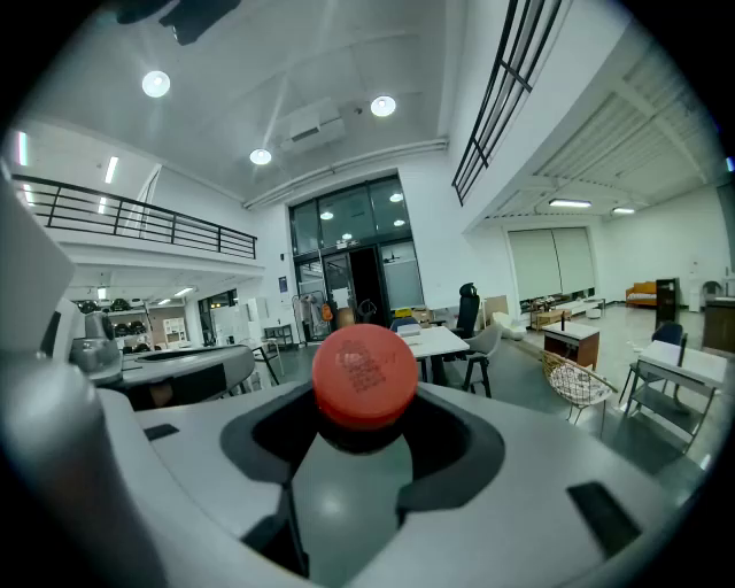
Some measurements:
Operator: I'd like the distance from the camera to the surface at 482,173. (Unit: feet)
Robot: Roughly 8.0 ft.
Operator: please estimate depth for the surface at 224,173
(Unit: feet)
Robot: Roughly 10.8 ft.
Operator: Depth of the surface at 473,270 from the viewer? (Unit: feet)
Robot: Roughly 12.2 ft.
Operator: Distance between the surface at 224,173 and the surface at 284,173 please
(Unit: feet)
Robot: Roughly 5.5 ft.
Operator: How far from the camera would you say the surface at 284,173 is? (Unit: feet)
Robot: Roughly 13.4 ft.
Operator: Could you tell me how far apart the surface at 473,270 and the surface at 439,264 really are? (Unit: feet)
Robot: Roughly 2.8 ft.
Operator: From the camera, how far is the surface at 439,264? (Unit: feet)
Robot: Roughly 12.8 ft.
